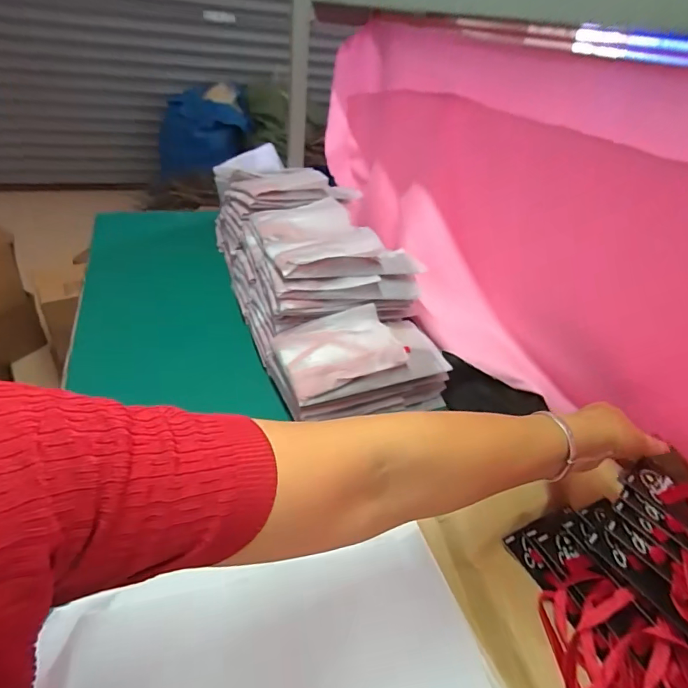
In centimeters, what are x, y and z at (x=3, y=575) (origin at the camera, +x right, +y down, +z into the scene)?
(-11.6, 7.9, 14.9)

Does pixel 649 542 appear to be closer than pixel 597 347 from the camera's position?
Yes

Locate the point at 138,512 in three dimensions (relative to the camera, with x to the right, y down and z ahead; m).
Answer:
(-0.087, 0.071, 0.185)

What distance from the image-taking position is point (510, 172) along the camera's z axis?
1.892 feet

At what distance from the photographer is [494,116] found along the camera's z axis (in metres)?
0.56

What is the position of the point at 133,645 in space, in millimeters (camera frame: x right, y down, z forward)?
(-163, 234, 338)

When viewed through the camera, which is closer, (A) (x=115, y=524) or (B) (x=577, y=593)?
(A) (x=115, y=524)

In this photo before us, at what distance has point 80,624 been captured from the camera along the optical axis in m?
0.34

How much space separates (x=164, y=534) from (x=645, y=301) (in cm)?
59.1

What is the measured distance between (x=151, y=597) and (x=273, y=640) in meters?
0.11

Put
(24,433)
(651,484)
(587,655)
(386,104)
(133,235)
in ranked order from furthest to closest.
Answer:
(133,235) → (386,104) → (651,484) → (587,655) → (24,433)

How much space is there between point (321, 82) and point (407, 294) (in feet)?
1.85

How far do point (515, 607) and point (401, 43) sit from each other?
84.2 centimetres

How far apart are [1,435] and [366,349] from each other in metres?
0.42

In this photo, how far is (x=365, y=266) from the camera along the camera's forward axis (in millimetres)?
596

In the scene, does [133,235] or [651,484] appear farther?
[133,235]

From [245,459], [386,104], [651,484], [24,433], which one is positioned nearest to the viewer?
[24,433]

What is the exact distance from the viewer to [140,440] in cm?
19.4

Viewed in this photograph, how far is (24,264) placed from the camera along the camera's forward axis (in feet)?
5.13

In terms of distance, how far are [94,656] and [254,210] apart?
629 mm

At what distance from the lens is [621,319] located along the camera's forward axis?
1.820ft

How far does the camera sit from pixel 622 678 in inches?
13.27

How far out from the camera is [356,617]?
0.37 m
